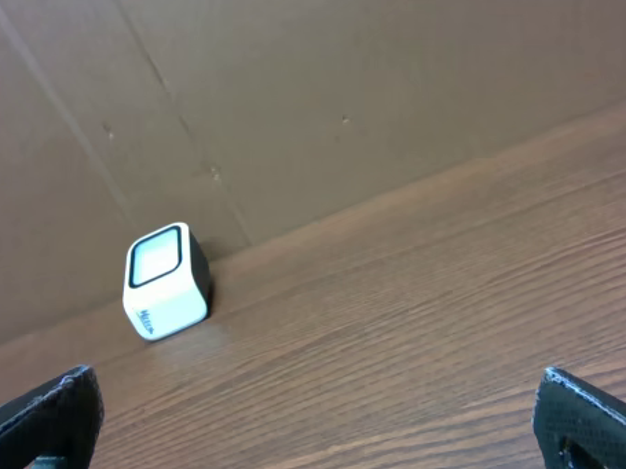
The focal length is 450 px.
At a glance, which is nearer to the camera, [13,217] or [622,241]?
[622,241]

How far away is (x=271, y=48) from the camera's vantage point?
1.801 feet

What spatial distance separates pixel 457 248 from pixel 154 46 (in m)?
0.433

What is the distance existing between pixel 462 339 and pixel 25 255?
2.143ft

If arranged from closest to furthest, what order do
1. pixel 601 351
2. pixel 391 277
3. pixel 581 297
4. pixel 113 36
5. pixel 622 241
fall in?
pixel 601 351, pixel 581 297, pixel 622 241, pixel 391 277, pixel 113 36

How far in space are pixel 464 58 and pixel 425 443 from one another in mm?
460

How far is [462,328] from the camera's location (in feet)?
1.163

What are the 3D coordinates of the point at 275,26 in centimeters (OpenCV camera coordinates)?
(-4.5, -25.3, 53.7)

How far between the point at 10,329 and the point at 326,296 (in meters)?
0.596

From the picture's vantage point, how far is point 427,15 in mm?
531

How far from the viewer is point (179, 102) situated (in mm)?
579

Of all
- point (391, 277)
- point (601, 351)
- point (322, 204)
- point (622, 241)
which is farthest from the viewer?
point (322, 204)

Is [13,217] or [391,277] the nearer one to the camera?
[391,277]

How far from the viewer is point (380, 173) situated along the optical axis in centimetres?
62.3

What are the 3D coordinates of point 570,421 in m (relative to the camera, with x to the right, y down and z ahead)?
(0.048, 0.035, 0.082)

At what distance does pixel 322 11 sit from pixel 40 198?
18.54 inches

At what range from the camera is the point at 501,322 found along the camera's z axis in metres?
0.342

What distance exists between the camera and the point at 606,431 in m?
0.072

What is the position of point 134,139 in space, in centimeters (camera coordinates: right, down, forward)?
(-24.2, -12.8, 60.1)

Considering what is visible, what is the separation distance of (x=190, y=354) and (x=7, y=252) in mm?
401

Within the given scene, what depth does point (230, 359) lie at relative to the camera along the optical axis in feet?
1.463

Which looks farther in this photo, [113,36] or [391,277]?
[113,36]

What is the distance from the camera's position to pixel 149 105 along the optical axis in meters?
0.580
